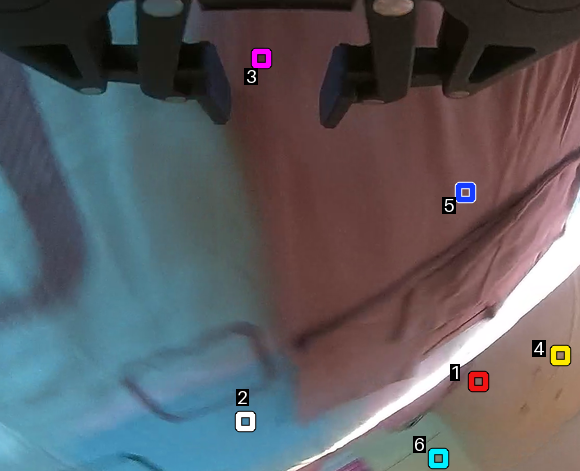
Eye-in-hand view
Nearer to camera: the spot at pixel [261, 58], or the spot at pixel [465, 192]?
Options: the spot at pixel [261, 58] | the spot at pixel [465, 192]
the spot at pixel [261, 58]
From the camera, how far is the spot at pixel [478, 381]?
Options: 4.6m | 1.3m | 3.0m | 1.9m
1.9m
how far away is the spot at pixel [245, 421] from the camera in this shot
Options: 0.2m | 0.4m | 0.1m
0.4m
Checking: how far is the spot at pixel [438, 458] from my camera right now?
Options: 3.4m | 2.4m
2.4m
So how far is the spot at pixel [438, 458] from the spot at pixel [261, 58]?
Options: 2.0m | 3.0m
3.0m
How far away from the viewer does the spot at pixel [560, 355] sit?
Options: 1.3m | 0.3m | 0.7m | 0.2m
1.3m
